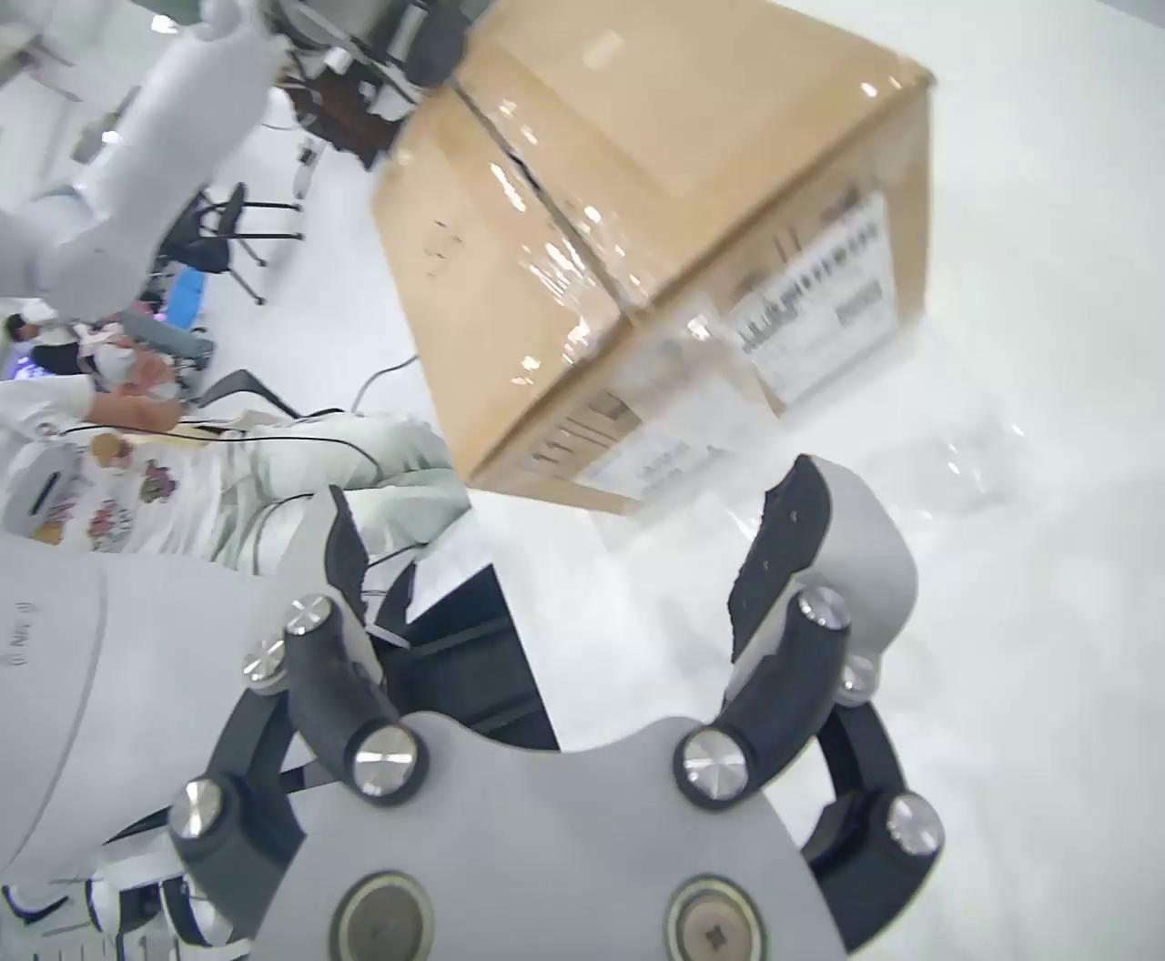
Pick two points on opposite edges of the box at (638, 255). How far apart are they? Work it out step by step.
Real size ≈ 33.1 cm
Edges: (387, 255), (926, 255)
Size in the image = 926 − 387 = 539 px
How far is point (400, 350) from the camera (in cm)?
177.0
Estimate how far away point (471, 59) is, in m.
0.296
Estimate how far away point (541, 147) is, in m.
0.227
